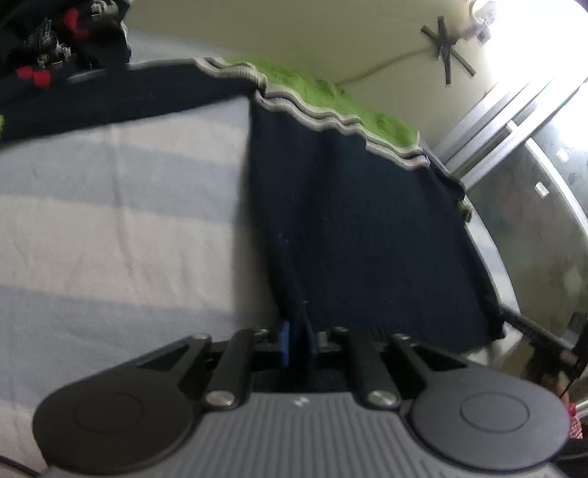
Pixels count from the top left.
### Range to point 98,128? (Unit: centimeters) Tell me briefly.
Looking through the camera, point 98,128 is about 16.6 cm away.

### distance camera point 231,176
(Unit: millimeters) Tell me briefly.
The depth of point 231,176 is 213 mm.

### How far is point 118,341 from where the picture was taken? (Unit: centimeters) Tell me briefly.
Point 118,341 sits 11.4 cm from the camera.

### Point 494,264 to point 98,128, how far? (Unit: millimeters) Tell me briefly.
The straight-line distance between point 494,264 and point 98,128 is 641 mm.

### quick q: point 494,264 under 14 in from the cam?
No.

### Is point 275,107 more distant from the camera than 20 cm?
Yes.

